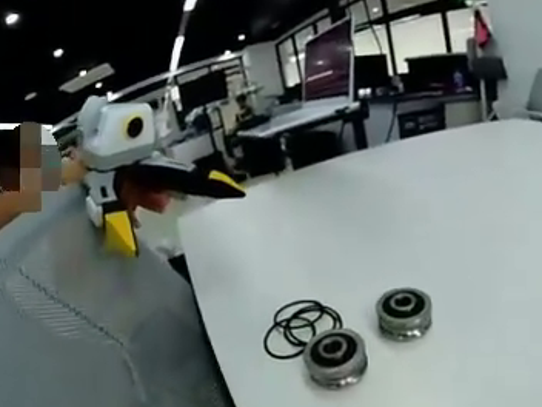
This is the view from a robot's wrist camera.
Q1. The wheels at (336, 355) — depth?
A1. The wheels at (336, 355) sits about 18.3cm away.

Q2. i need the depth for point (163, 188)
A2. Approximately 37.4cm.

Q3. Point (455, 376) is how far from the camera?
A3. Around 15.4cm.

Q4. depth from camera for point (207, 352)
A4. Maybe 26.9cm.

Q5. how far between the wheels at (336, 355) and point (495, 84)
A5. Roughly 247.6cm.

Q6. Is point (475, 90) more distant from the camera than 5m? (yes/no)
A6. no

